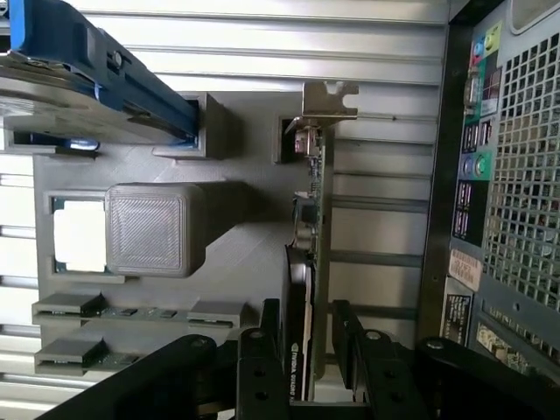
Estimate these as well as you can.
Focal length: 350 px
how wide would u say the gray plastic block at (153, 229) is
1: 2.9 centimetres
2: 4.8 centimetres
1
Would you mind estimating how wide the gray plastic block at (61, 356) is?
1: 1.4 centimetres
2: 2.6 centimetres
2
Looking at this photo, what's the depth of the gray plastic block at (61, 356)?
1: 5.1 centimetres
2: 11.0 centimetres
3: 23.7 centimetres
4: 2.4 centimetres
3
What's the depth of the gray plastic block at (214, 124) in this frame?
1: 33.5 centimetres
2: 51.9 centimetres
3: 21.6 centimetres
3
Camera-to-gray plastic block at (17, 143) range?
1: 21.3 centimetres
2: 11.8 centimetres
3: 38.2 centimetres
1
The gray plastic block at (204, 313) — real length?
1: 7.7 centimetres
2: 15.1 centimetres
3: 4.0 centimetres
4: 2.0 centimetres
3
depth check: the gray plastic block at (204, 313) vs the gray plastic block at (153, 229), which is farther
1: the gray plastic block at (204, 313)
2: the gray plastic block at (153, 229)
1
